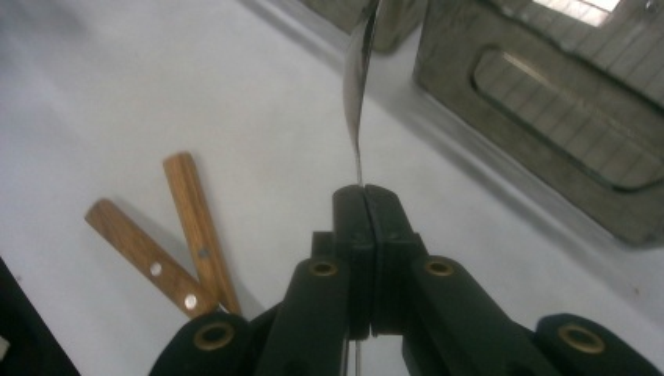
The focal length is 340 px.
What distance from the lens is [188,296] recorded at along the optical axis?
16.2cm

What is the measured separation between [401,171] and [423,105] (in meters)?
0.043

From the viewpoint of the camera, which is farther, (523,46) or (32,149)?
(32,149)

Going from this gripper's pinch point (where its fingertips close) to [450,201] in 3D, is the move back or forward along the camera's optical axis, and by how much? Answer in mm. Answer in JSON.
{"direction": "forward", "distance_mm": 71}

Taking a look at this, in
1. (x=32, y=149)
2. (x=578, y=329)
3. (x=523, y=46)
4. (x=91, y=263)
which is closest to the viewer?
(x=578, y=329)

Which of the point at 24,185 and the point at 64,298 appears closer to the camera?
the point at 64,298

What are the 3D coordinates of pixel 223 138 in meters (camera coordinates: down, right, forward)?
(-0.030, -0.066, 0.207)

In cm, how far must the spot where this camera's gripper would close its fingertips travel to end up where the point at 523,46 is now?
8.9

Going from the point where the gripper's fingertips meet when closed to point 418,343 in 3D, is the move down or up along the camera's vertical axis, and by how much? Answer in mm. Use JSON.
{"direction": "down", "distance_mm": 24}

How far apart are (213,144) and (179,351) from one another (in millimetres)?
170

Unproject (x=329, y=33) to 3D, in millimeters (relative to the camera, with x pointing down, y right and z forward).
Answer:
(-100, -1, 221)

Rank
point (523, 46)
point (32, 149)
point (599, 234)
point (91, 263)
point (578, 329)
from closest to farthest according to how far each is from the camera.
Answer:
point (578, 329), point (523, 46), point (599, 234), point (91, 263), point (32, 149)

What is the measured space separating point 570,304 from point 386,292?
0.137 metres

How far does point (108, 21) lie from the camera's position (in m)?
0.243

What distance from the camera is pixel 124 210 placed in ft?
0.654

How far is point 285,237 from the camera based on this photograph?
7.34 inches

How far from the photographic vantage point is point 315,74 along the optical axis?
0.214 meters

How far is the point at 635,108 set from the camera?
0.113 meters

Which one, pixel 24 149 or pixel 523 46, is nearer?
pixel 523 46

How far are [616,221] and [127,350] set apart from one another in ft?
0.827

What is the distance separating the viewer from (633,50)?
0.370 ft

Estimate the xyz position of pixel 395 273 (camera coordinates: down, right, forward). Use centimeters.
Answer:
(2.0, 1.5, 7.9)

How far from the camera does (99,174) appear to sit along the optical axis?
20.8 cm

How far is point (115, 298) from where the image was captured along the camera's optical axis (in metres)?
0.185

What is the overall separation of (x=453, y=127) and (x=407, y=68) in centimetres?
4.7

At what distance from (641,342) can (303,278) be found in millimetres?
181

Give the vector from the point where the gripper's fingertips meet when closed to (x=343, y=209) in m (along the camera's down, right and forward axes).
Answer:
(-0.001, -0.005, -0.018)
